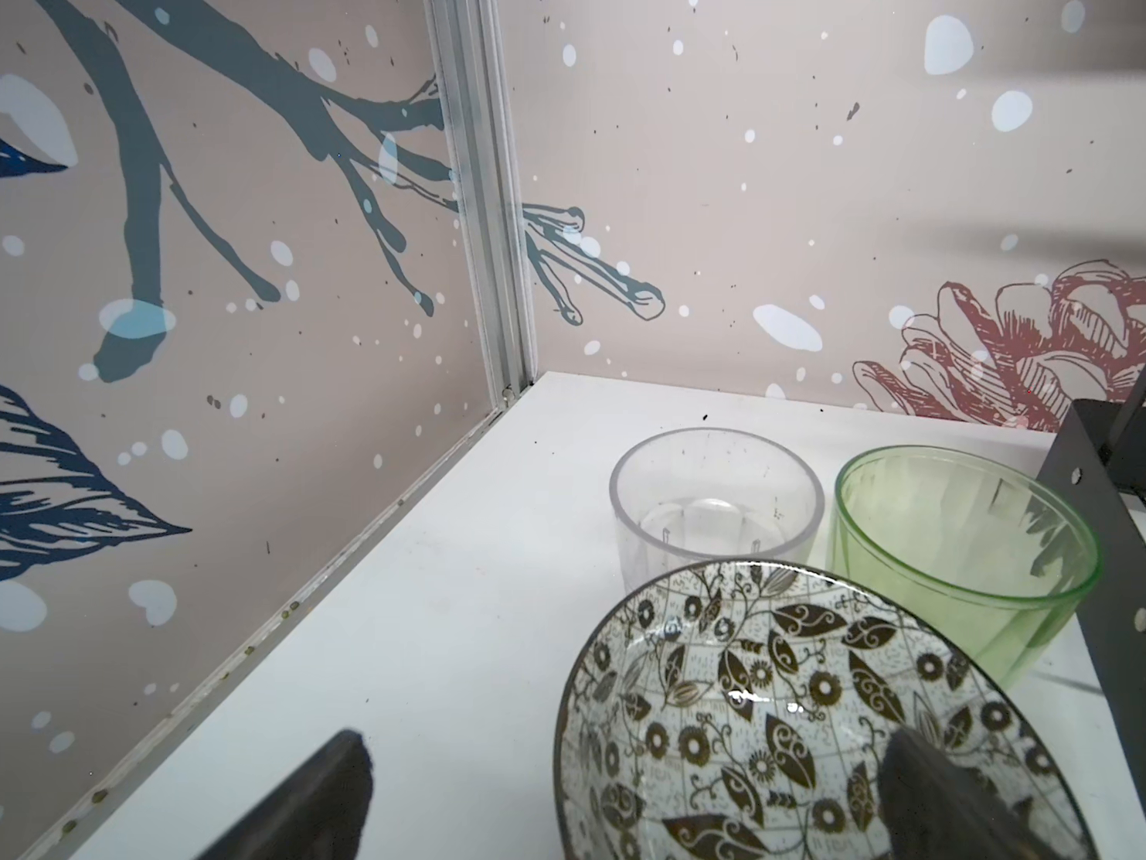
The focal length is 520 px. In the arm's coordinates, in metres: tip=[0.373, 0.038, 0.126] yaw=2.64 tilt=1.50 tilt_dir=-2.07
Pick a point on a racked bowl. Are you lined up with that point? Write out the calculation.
Racked bowl: pixel (743, 687)
Going straight down, the gripper lands at: (617, 849)
Gap right in the picture ≈ 0.042 m
Gap up in the picture ≈ 0.056 m
Picture right, in the arm's axes = (cos(yaw), sin(yaw)) = (cos(2.64), sin(2.64)) = (-0.877, 0.481)
Picture up, in the arm's axes = (-sin(yaw), cos(yaw)) = (-0.481, -0.877)
Move = gap right × picture right + gap up × picture up = 0.042 × (-0.877, 0.481) + 0.056 × (-0.481, -0.877) = (-0.064, -0.029) m
Target = tip + move = (0.373, 0.038) + (-0.064, -0.029) = (0.309, 0.009) m
Distance to move = √((-0.064)² + (-0.029)²) = 0.070 m
Lined up (within 0.02 m)? 0.070 ≥ 0.02, so no
